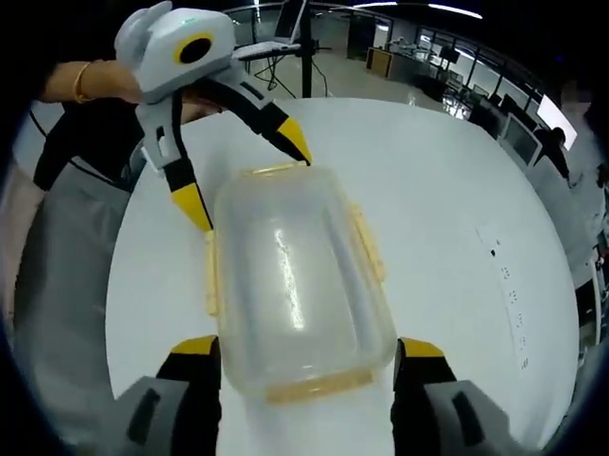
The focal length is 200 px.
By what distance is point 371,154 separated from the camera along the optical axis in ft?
1.00

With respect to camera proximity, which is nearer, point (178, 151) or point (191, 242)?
point (178, 151)

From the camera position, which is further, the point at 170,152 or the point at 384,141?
the point at 384,141

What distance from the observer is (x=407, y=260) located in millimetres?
210

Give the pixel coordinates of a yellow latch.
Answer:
[365,242]

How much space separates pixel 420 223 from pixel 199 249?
0.28 meters

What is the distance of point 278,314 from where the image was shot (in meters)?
0.17

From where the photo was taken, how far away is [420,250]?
0.711 ft

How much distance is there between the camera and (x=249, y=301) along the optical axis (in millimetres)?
177

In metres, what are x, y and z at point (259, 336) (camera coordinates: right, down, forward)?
(-0.041, 0.083, 0.161)

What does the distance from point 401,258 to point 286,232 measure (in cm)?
13.2

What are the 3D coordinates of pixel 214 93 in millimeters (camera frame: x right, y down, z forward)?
(-82, -134, 128)

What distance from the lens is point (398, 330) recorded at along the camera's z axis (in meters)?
0.17

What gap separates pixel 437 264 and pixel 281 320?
19.2 centimetres

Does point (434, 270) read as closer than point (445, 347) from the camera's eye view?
No

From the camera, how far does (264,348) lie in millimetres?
156

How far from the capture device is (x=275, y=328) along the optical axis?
0.537ft

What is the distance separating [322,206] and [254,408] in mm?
222
